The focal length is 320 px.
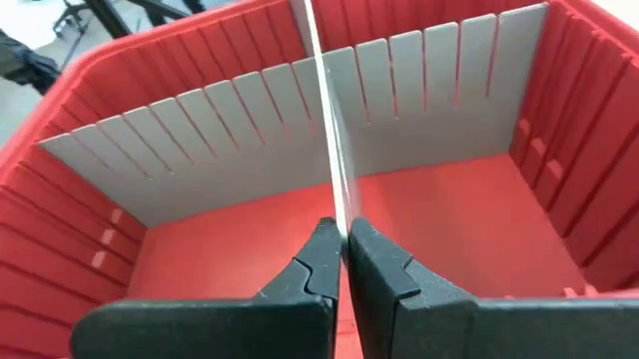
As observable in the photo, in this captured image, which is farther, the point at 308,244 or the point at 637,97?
the point at 637,97

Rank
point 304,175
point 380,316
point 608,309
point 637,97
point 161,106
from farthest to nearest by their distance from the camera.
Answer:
point 304,175
point 161,106
point 637,97
point 380,316
point 608,309

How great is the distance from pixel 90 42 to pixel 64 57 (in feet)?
0.90

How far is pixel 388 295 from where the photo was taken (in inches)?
2.42

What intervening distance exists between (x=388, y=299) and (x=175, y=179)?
294 mm

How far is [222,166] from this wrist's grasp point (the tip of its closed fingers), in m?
0.22

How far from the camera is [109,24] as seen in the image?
705mm

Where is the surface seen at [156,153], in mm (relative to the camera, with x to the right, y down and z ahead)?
(-143, -21, 287)

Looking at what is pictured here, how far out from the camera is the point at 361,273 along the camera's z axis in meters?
0.08

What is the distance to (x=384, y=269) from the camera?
69 millimetres

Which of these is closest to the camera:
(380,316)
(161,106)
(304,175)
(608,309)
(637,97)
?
(608,309)

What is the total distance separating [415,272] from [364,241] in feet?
0.06

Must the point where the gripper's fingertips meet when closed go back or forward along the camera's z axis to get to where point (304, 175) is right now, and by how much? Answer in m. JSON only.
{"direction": "forward", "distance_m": 0.216}

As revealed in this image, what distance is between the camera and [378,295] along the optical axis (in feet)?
0.22

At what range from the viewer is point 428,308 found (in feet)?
0.15

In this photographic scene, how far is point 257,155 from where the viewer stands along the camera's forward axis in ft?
0.98

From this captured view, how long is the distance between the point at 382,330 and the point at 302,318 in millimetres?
37

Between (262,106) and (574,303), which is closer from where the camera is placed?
(574,303)

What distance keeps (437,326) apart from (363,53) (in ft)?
0.72

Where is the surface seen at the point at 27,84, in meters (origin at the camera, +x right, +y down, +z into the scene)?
(-0.665, -0.213, 0.738)

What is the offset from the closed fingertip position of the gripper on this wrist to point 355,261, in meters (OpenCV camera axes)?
(0.000, 0.004, -0.024)

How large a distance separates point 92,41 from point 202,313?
399.0 cm

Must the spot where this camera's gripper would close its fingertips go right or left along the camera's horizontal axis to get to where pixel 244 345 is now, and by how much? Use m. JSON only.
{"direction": "left", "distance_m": 0.019}

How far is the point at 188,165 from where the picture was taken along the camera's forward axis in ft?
0.99

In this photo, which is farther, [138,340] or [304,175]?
[304,175]

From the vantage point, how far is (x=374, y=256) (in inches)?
2.98

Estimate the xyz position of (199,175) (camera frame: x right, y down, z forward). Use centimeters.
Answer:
(-11.3, -0.2, 31.2)
